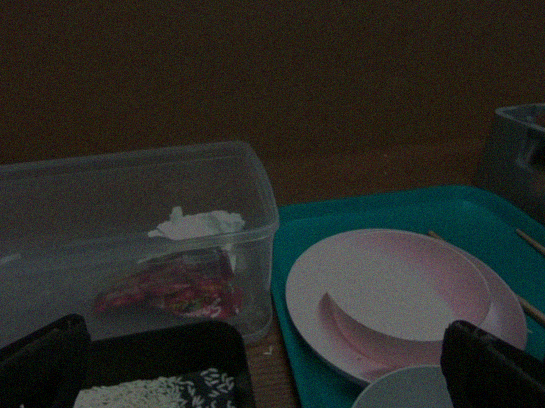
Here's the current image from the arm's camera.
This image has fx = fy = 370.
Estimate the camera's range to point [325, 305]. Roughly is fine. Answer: approx. 307 millimetres
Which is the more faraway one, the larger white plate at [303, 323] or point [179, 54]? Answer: point [179, 54]
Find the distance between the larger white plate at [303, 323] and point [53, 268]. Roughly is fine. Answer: approx. 181 millimetres
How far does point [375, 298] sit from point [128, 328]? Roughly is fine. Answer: approx. 204 millimetres
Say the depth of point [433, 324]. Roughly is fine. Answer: approx. 299 millimetres
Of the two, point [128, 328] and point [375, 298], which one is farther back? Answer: point [375, 298]
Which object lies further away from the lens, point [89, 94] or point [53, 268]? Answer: point [89, 94]
